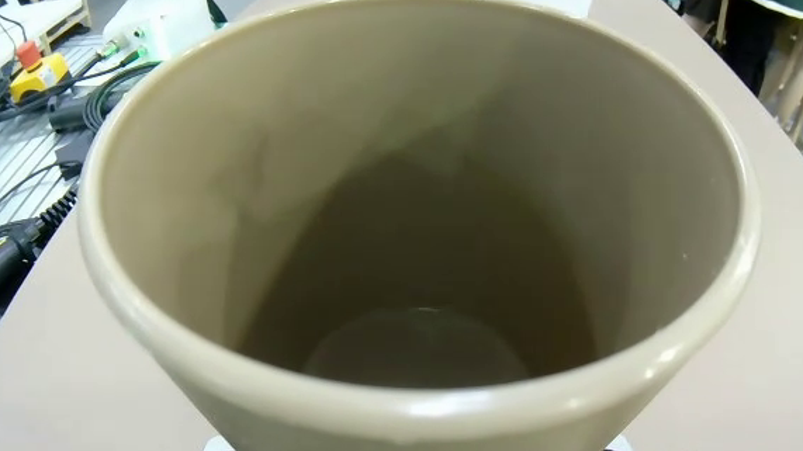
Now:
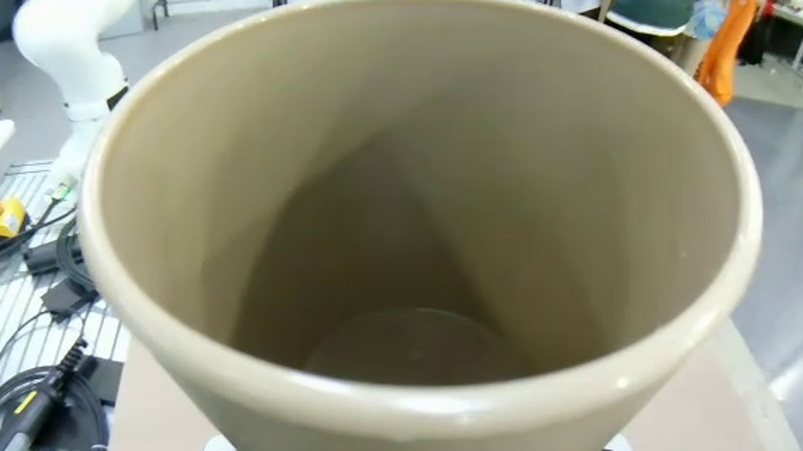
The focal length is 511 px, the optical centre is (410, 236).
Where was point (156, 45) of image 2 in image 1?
out of view
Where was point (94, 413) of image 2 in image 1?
hidden
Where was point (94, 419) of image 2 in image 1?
hidden
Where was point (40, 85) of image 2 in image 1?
hidden
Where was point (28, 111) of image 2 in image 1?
hidden
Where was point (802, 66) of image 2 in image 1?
out of view
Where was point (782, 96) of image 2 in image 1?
out of view
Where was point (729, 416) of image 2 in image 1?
out of view
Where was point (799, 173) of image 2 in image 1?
out of view
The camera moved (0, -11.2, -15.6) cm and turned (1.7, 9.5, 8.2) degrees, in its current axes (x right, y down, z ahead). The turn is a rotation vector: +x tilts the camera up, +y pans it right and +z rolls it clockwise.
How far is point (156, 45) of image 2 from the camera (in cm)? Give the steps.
Same point in image 1: out of view, so can't triangulate
Estimated depth ≈ 293.3 cm
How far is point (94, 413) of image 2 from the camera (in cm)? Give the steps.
Same point in image 1: hidden, so can't triangulate
Estimated depth ≈ 49.4 cm
